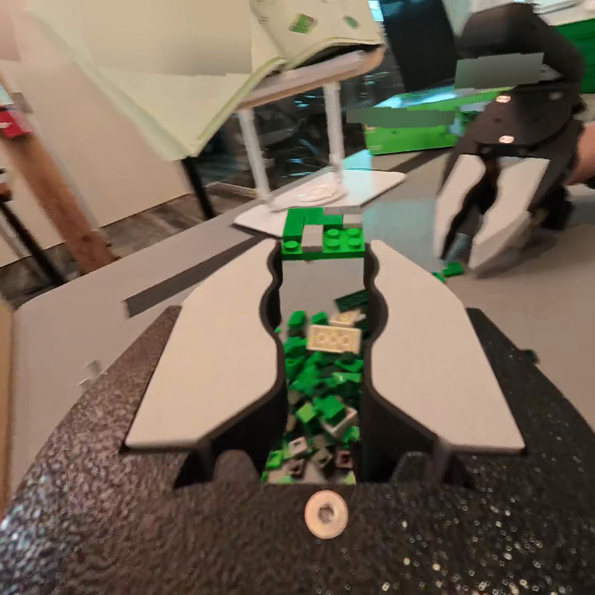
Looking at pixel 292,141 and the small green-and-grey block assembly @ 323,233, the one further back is pixel 292,141.
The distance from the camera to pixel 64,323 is 15.4 inches.
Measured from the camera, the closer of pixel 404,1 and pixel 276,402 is pixel 276,402.
